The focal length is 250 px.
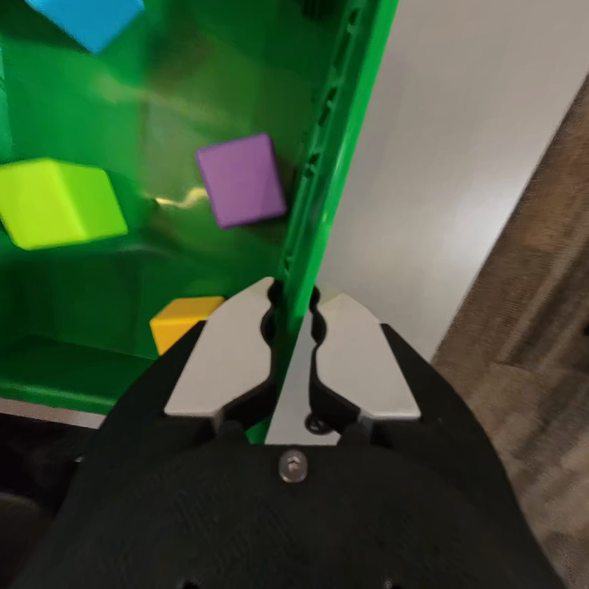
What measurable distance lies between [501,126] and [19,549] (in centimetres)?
54.2

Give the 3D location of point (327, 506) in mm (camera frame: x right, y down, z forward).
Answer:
(6, 39, 45)

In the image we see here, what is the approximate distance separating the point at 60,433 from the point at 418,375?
0.488 m

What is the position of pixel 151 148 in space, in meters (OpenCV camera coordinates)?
(-0.094, -0.097, 0.164)

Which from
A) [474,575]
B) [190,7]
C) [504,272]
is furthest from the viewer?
[504,272]

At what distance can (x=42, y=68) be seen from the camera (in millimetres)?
148

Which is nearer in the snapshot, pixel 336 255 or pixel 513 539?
pixel 513 539

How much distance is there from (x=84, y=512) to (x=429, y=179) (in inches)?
8.94

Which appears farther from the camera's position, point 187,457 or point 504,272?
point 504,272

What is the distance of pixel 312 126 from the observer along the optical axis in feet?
0.441

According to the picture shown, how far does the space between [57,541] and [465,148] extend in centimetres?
25.1

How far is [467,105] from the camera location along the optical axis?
0.163m

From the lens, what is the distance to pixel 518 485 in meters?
1.372

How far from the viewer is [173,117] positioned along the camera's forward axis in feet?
0.520

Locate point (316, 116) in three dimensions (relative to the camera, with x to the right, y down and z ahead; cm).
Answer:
(1.2, -9.5, 13.1)

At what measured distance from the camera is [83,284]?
0.195 metres

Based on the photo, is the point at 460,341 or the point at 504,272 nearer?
the point at 504,272

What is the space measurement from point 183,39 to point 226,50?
0.025 meters

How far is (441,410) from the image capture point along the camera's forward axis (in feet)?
0.215

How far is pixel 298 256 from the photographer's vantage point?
110mm

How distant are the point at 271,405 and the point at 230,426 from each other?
0.064ft

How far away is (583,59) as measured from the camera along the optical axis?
0.156 m

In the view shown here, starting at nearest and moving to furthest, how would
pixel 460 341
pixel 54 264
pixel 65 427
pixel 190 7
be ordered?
1. pixel 190 7
2. pixel 54 264
3. pixel 65 427
4. pixel 460 341
